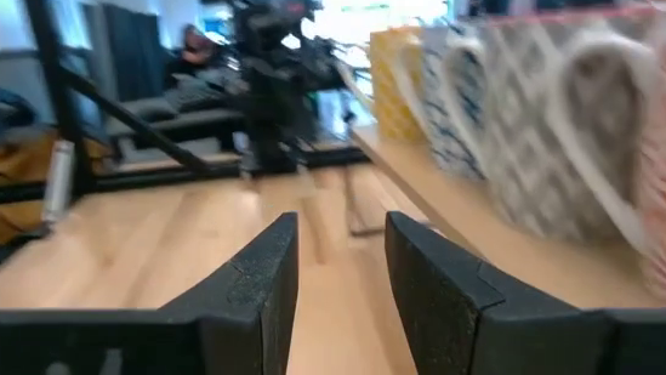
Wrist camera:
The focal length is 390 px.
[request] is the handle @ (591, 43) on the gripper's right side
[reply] yep
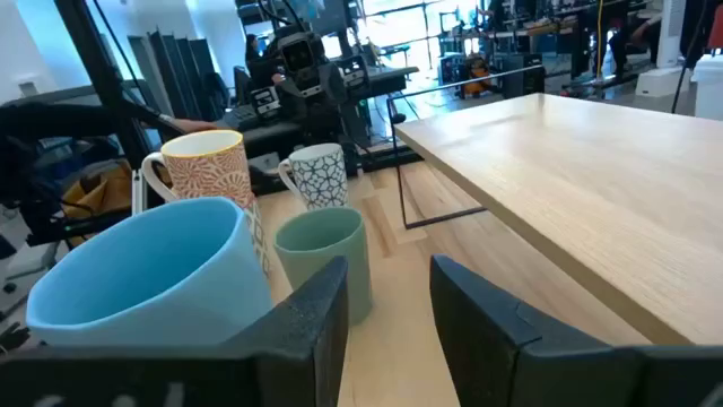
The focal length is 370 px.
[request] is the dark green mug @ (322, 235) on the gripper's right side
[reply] nope
